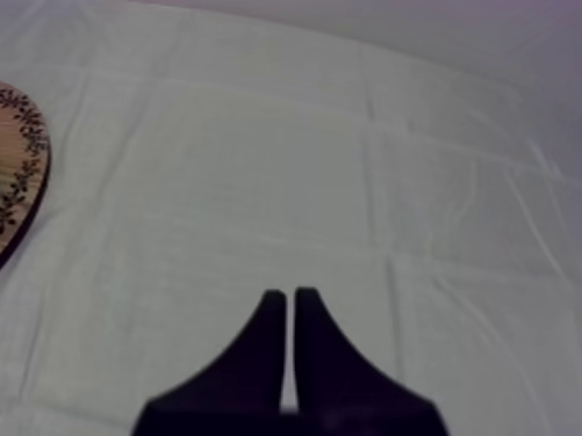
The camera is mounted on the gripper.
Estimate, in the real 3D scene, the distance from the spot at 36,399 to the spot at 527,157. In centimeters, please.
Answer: about 55.6 centimeters
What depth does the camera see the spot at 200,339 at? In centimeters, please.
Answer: about 27.3 centimeters
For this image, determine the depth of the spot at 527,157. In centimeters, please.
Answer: about 50.1 centimeters
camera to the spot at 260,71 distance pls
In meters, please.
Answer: about 0.501 meters
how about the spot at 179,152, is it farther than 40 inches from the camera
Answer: no
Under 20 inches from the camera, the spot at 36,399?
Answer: yes
